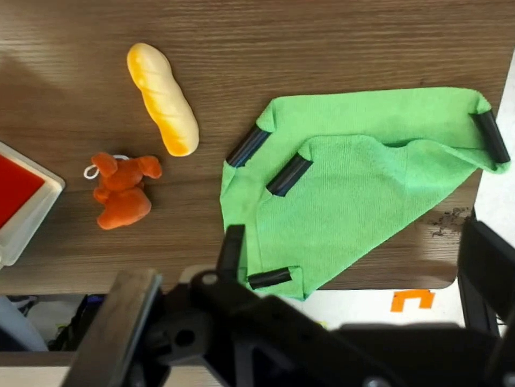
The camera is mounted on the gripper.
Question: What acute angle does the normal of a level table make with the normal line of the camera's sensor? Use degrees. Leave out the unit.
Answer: 34

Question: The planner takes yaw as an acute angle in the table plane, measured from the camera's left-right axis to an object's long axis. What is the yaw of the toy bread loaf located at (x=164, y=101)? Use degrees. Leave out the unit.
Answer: 72

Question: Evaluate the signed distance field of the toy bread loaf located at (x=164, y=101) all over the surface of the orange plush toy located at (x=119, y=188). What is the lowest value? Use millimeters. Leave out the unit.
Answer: 25

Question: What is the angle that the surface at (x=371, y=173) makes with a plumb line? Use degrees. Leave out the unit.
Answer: 89

